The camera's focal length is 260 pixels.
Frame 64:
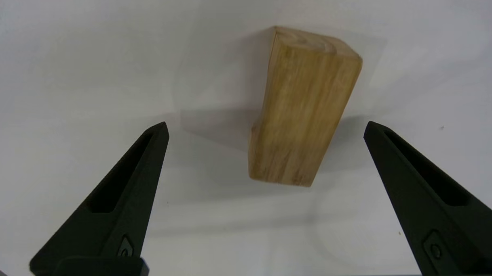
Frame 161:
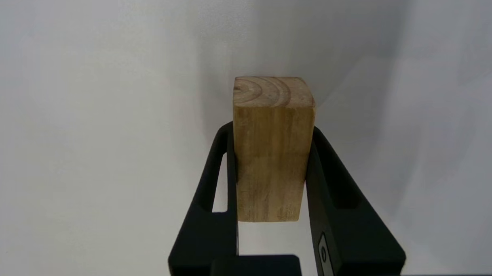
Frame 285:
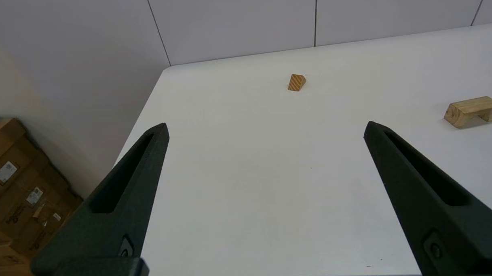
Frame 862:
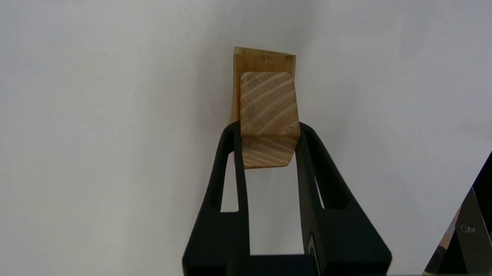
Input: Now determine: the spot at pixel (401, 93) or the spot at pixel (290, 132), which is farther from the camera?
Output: spot at pixel (401, 93)
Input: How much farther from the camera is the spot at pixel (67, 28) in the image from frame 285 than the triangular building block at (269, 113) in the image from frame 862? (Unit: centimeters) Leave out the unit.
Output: 55.6
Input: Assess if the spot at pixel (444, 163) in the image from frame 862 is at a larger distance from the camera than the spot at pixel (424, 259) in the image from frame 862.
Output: No.
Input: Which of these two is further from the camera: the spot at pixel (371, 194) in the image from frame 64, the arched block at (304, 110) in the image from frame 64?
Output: spot at pixel (371, 194) in the image from frame 64
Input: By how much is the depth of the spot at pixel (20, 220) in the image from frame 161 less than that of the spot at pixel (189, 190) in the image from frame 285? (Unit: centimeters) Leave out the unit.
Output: 17.9
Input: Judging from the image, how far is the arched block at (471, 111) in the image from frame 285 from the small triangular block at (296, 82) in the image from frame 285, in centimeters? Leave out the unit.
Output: 29.3
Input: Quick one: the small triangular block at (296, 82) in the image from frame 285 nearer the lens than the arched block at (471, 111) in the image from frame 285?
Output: No.
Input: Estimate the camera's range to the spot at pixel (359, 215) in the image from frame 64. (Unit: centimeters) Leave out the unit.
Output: 17.4
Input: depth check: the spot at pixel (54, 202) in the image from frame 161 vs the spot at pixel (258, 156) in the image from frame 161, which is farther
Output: spot at pixel (54, 202) in the image from frame 161
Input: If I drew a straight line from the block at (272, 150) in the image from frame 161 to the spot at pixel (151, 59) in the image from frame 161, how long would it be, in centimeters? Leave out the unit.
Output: 7.1
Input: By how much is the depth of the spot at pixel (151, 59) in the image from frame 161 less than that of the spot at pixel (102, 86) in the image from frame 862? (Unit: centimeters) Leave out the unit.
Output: 3.9
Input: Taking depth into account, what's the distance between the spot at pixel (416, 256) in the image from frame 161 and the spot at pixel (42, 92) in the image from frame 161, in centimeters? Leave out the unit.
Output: 24.9
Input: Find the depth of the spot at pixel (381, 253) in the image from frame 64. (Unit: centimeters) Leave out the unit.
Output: 19.9
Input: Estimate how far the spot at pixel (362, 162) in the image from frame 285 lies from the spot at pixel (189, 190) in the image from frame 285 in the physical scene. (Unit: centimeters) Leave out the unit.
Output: 25.4
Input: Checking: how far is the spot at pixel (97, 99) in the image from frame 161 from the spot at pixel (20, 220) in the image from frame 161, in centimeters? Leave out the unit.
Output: 14.1
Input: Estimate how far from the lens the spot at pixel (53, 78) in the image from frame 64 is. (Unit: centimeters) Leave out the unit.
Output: 12.5
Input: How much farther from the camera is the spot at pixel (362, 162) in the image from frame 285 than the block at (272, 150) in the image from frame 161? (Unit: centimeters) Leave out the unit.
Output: 27.0
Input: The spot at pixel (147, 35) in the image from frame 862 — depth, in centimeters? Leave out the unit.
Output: 15.5
